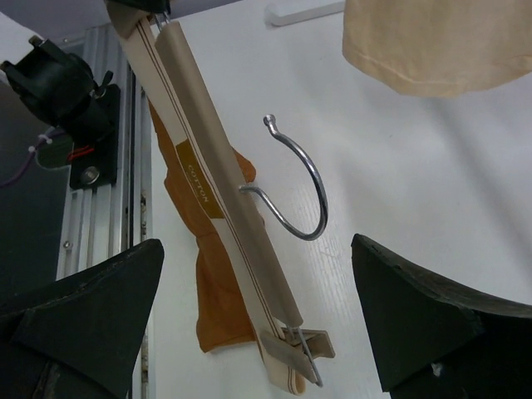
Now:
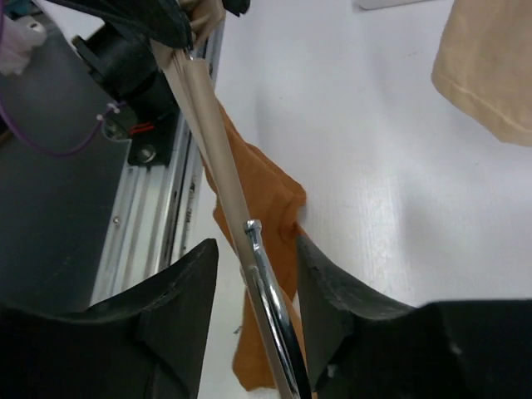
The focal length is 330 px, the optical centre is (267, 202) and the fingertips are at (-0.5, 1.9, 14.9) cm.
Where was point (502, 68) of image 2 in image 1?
[389, 34]
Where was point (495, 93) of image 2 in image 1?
[388, 55]
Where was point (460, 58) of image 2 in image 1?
[359, 31]
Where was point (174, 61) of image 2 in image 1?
[139, 30]
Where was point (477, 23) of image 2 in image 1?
[366, 0]
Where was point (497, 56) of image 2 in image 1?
[384, 25]
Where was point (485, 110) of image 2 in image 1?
[384, 72]
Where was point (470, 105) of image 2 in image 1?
[373, 69]
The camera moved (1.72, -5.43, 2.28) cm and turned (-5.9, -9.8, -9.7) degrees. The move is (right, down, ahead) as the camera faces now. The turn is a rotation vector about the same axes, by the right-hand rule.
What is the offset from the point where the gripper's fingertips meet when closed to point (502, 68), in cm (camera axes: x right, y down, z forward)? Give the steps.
Same point in image 1: (389, 34)
Lens distortion: small
Without the rotation = (389, 34) rotated by (5.9, 9.8, 9.7) degrees = (503, 2)
Disparity in y = 2 - 68 = -66 px
Pixels from centre = 2 - 202 = -200 px
Depth = (focal length × move down - pixels from centre × move ahead) / disparity = (330 × (-5.43) - (-200) × 2.28) / (-66) = (-1791.9 - (-456)) / (-66) = -1335.9 / (-66) = 20.2 cm
Right of the camera ≈ 14.6 cm
Down from the camera ≈ -8.3 cm
From the fingertips = (right, down, depth) - fingertips = (14.6, -8.3, 20.2) - (-0.5, 1.9, 14.9) = (15.1, -10.2, 5.3) cm
Between the fingers? no
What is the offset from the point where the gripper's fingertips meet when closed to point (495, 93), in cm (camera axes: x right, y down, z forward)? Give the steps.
Same point in image 1: (388, 55)
Lens distortion: small
Without the rotation = (388, 55) rotated by (5.9, 9.8, 9.7) degrees = (496, 28)
Disparity in y = 28 - 93 = -65 px
Pixels from centre = 28 - 202 = -174 px
Depth = (focal length × move down - pixels from centre × move ahead) / disparity = (330 × (-5.43) - (-174) × 2.28) / (-65) = (-1791.9 - (-396.72)) / (-65) = -1395.18 / (-65) = 21.5 cm
Right of the camera ≈ 15.1 cm
Down from the camera ≈ -7.2 cm
From the fingertips = (right, down, depth) - fingertips = (15.1, -7.2, 21.5) - (-0.5, 1.9, 14.9) = (15.6, -9.1, 6.6) cm
Between the fingers? no
